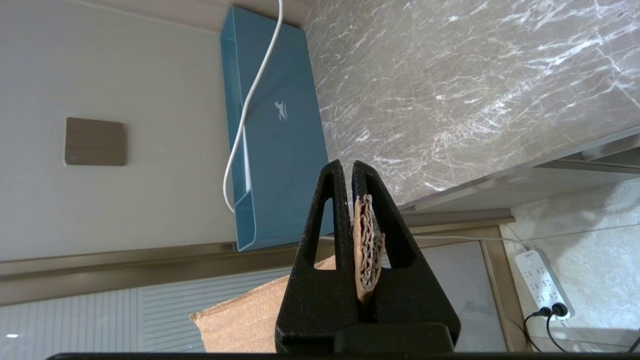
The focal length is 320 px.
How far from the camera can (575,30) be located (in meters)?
0.328

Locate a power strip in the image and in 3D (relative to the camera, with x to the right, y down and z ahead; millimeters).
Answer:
(542, 280), at (790, 355, 1135)

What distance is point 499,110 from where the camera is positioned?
0.396m

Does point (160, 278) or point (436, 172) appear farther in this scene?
point (160, 278)

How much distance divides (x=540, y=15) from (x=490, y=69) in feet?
0.241

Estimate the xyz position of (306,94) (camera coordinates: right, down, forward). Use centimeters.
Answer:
(-3.5, -20.4, 76.6)

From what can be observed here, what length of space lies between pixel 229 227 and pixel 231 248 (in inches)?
1.92

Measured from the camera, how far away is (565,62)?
336mm

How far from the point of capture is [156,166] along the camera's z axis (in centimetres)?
69.0

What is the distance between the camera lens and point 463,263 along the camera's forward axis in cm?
117.5

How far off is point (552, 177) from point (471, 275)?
1.789 ft

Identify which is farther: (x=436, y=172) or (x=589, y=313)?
(x=589, y=313)

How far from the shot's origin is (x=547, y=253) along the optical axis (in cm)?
114.2

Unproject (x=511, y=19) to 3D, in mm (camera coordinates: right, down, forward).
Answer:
(230, -195, 385)

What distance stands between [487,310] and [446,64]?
1039mm

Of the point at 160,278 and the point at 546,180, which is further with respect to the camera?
the point at 546,180

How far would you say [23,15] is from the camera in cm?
66.1

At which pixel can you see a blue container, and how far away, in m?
(280, 125), 0.694 m

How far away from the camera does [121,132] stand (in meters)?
0.673
